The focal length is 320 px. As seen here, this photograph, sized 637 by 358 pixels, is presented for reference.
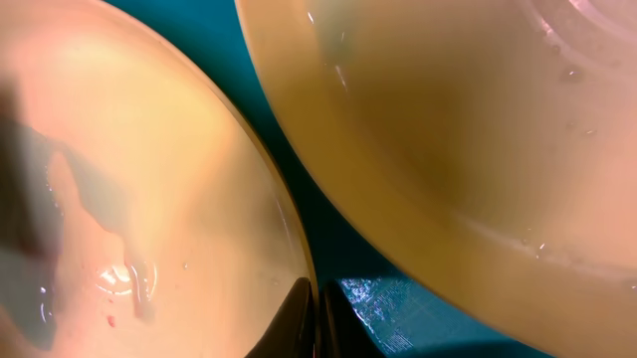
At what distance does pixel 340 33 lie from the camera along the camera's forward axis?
3.23 inches

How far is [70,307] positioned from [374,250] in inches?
5.34

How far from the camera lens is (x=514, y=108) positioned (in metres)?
0.077

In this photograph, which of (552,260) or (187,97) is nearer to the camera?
(552,260)

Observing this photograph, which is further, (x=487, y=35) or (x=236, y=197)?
(x=236, y=197)

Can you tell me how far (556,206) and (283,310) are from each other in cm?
7.1

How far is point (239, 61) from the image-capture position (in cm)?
9.7

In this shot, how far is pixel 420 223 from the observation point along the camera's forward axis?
0.089 metres

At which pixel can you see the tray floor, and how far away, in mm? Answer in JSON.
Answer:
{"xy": [398, 308], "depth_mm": 103}

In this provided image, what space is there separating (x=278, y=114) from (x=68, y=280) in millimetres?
121

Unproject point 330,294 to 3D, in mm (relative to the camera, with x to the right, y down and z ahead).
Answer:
(4, 29, 80)

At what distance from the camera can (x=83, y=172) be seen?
0.393 ft

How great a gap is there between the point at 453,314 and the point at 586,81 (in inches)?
2.84

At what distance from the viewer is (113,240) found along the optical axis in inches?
4.90

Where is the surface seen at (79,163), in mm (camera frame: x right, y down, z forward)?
(-88, -5, 119)

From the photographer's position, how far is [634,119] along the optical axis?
7.0 cm

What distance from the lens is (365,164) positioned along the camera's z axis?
0.291ft
